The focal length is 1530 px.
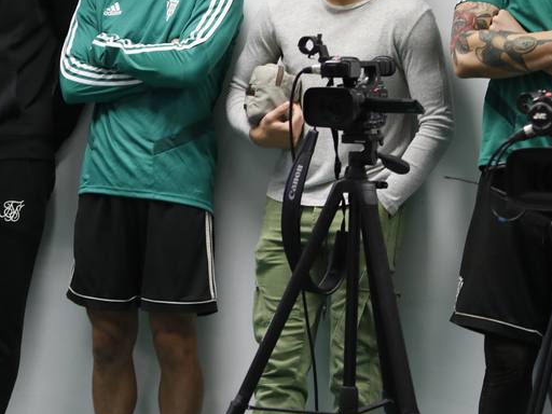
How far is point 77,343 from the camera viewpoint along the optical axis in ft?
15.8

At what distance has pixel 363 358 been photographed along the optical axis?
13.7 feet

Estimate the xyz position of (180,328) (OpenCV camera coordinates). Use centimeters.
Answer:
(-28, 35, 445)

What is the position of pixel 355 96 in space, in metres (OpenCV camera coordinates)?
(0.16, -0.22, 3.10)

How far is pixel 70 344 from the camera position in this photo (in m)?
4.84

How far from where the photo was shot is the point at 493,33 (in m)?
3.85

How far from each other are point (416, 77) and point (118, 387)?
4.20ft

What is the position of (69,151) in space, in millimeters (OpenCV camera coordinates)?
(-653, -175, 4824)

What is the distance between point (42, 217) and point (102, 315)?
369 millimetres

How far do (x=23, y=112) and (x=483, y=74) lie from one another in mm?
1445

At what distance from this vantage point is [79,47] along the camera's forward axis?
14.6 ft

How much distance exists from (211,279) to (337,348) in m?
0.45

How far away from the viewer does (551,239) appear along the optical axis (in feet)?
9.42

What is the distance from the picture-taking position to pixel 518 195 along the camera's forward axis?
2.82 metres

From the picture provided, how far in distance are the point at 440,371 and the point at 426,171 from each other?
588mm

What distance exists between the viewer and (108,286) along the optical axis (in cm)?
442

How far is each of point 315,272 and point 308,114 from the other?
50.6 inches

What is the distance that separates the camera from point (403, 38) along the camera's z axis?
4.20m
